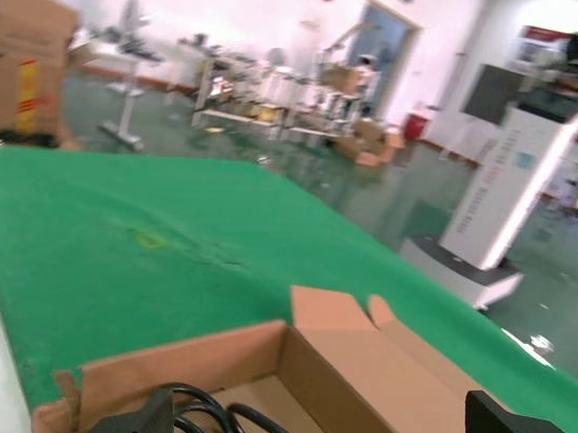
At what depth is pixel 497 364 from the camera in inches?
20.57

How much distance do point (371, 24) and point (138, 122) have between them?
3357 millimetres

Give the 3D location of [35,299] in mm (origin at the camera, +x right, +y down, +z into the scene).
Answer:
(-227, 75, 367)

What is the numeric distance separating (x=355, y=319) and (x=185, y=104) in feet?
15.473

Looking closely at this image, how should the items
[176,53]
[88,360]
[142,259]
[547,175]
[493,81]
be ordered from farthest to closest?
1. [493,81]
2. [176,53]
3. [547,175]
4. [142,259]
5. [88,360]

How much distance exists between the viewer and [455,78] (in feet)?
20.792

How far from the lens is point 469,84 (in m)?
6.205

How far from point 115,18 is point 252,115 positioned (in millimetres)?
1591

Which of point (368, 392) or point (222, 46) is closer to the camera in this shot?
point (368, 392)

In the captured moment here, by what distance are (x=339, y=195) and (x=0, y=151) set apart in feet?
10.018

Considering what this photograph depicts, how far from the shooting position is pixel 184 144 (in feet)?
11.751

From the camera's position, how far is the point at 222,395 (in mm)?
338

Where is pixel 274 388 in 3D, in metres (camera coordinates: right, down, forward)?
(-0.013, 0.153, 0.364)

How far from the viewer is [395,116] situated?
6370 millimetres

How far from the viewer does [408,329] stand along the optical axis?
0.531 metres

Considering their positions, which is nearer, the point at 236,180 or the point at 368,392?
the point at 368,392

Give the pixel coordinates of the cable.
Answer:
(217,432)

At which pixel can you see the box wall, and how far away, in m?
(372, 390), 0.343 m

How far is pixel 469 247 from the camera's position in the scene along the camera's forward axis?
7.521ft
